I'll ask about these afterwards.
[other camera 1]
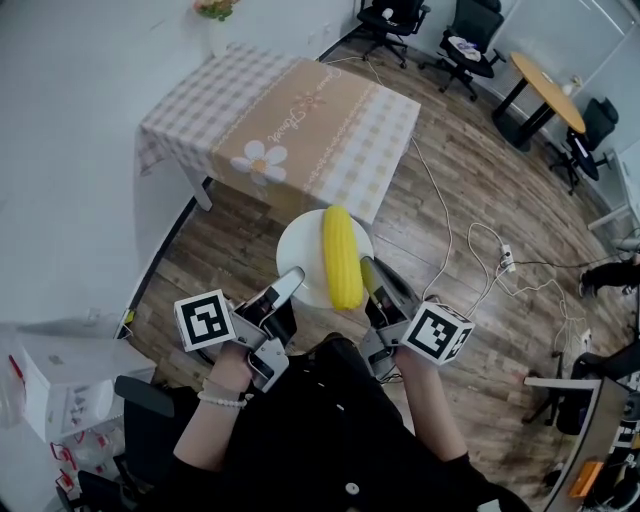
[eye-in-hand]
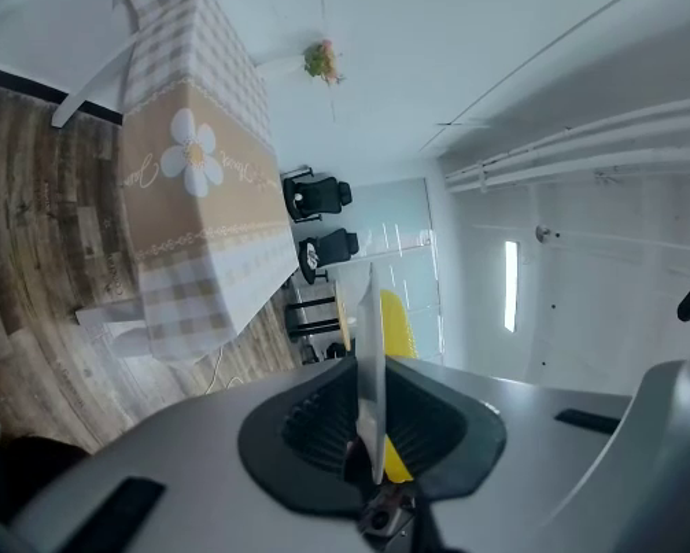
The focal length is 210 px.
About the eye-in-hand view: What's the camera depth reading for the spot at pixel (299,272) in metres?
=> 3.17 metres.
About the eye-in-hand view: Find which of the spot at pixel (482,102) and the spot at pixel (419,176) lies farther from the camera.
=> The spot at pixel (419,176).
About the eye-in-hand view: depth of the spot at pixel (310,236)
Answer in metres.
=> 3.03 metres.
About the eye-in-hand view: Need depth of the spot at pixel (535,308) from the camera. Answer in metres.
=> 2.44 metres.
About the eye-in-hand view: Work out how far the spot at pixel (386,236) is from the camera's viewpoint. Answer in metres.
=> 3.09 metres.
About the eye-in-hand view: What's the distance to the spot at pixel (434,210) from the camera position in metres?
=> 2.99 metres.
